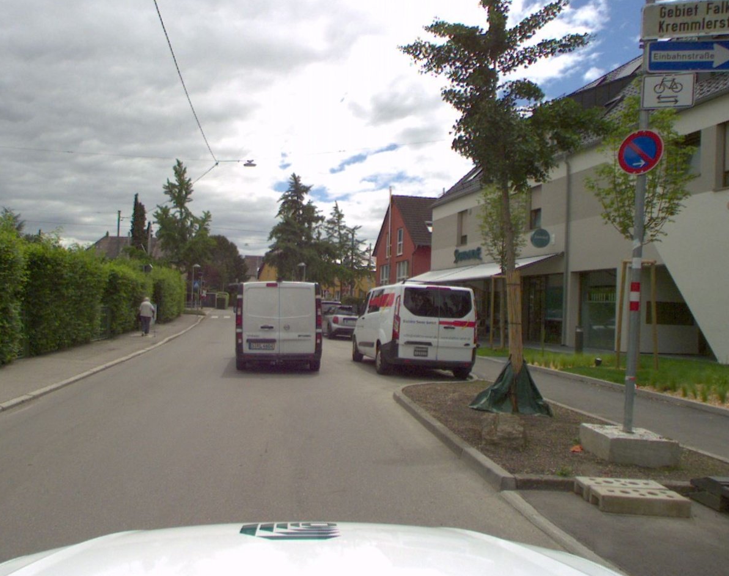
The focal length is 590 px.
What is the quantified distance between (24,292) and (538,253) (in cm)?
1871

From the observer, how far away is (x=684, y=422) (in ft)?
27.6

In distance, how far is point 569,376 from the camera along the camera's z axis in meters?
13.3

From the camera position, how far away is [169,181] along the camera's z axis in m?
51.3

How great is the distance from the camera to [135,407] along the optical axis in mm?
7871

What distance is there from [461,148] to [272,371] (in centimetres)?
632

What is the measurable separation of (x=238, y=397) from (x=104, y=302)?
45.2ft

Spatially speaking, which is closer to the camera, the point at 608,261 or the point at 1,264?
the point at 1,264

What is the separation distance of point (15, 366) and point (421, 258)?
114ft

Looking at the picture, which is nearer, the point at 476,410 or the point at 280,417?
the point at 280,417

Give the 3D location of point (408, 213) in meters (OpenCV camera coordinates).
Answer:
(2.95, -5.64, 46.58)

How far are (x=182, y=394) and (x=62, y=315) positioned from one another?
22.9 ft

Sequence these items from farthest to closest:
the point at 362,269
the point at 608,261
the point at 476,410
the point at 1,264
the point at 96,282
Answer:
the point at 362,269
the point at 608,261
the point at 96,282
the point at 1,264
the point at 476,410

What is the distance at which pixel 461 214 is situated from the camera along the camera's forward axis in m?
31.5

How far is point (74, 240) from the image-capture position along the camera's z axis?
48.0 feet

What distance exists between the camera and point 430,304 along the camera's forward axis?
12249mm

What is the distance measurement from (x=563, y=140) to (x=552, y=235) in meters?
15.6

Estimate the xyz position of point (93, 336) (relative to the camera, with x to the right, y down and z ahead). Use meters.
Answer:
(-9.88, 1.74, 20.21)

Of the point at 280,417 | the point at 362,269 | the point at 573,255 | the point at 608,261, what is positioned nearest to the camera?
the point at 280,417

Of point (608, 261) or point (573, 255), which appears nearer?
point (608, 261)

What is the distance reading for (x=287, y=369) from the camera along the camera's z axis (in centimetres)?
1302

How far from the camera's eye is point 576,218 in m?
22.4

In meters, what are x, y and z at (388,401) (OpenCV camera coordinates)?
(0.28, 1.66, 8.91)
